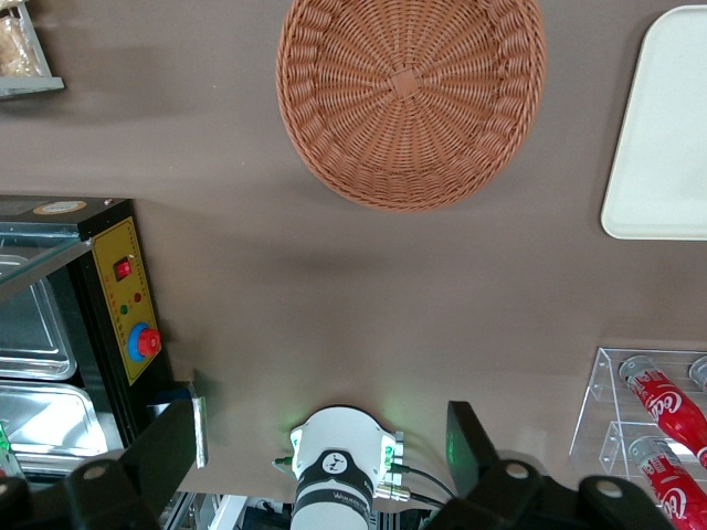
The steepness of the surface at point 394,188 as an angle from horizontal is 56 degrees.
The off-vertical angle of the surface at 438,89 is 89 degrees.
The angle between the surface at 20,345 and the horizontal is 2 degrees.
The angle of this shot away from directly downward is 25 degrees.
